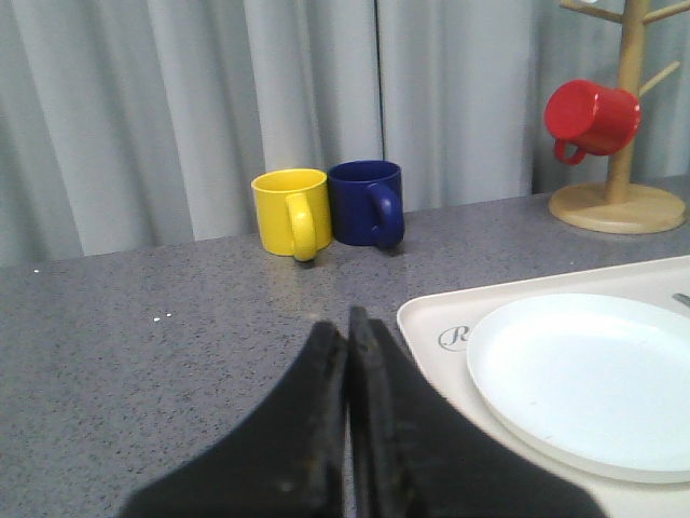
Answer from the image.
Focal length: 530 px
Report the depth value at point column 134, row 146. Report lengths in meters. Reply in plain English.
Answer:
The estimated depth of point column 134, row 146 from the camera is 0.664 m.
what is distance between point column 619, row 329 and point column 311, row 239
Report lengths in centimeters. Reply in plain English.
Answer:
Between point column 619, row 329 and point column 311, row 239, the distance is 29.9 cm.
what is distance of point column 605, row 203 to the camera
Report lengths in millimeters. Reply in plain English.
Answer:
The camera is separated from point column 605, row 203 by 645 mm.
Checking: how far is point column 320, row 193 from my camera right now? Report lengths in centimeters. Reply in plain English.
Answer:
The camera is separated from point column 320, row 193 by 60.4 cm.
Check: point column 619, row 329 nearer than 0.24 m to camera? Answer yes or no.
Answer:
No.
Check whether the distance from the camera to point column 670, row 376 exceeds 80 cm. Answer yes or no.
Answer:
No.
